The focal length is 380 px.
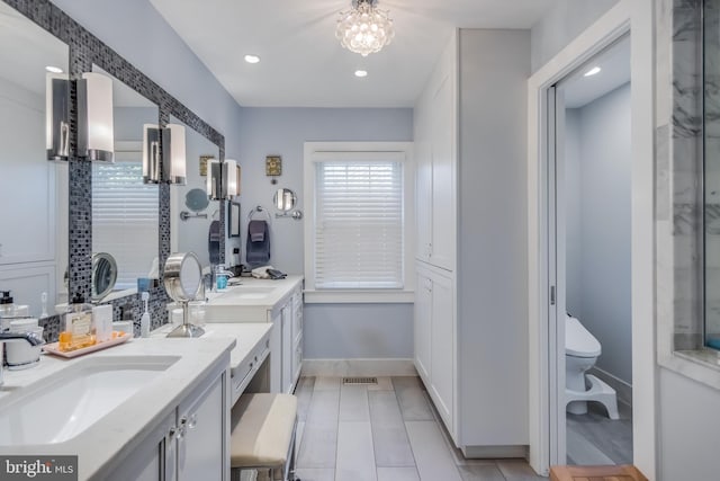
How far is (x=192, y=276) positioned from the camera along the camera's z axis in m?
1.67

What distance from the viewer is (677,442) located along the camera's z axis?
1.18 metres

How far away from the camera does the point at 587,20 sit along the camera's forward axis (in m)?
1.71

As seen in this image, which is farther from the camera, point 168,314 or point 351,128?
point 351,128

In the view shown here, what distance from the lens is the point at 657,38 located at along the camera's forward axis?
1.26 m

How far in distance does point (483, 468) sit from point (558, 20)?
97.7 inches

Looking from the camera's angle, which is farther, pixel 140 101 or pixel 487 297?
pixel 487 297

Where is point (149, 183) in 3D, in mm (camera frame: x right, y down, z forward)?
(-1058, -288, 1882)

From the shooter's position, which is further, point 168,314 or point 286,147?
point 286,147

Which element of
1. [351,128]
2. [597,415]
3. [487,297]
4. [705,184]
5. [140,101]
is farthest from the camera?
[351,128]

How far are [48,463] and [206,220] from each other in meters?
2.27

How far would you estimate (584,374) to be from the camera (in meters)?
2.83

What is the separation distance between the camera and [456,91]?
2.24m

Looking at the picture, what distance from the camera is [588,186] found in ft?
10.7

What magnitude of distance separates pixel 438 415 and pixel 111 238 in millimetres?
2409

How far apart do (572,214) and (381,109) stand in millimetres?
2010

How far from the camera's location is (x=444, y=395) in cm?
251

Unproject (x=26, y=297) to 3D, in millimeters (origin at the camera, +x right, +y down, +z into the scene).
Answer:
(-1074, 185, 1209)

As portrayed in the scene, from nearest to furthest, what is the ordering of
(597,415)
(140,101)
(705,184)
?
(705,184) < (140,101) < (597,415)

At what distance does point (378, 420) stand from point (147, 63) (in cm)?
266

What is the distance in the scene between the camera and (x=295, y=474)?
209 centimetres

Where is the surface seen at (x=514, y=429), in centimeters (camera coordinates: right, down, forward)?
(91, 111, 221)

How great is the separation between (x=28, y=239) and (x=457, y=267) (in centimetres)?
195
